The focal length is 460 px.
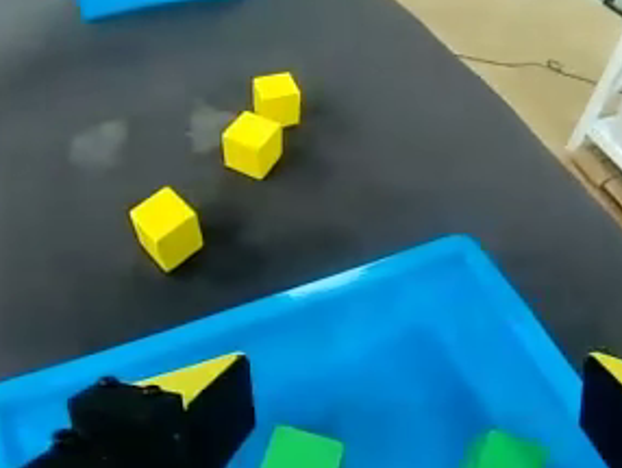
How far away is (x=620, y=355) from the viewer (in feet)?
0.736

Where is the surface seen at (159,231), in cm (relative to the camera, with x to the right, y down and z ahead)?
(-8.6, 0.0, 24.9)

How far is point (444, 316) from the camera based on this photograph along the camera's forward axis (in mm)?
229

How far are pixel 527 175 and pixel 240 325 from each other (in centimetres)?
25.4

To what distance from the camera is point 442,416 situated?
211 millimetres

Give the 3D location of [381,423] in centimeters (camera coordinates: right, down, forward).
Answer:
(3.0, 9.3, 21.1)

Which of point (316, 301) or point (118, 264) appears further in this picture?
point (118, 264)

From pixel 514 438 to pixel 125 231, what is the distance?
0.254 metres

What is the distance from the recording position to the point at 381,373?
22.6 centimetres

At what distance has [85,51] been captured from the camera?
42.6cm

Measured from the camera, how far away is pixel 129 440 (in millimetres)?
72

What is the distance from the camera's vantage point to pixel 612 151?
104.8 centimetres

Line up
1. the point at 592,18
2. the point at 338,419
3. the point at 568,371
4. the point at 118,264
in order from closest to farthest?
the point at 568,371 < the point at 338,419 < the point at 118,264 < the point at 592,18

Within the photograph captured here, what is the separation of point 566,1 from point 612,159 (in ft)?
5.159

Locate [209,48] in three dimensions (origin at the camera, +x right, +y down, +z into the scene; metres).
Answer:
(-0.108, -0.176, 0.422)

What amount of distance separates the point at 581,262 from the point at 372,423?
178 millimetres

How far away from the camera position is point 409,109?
1.199 feet

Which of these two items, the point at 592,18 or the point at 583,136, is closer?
the point at 583,136

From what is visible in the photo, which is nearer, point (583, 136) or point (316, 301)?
point (316, 301)

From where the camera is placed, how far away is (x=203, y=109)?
14.30 inches

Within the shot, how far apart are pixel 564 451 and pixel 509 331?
0.063m

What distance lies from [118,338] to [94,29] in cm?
38.4

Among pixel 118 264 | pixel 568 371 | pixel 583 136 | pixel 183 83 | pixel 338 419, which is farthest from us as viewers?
pixel 583 136
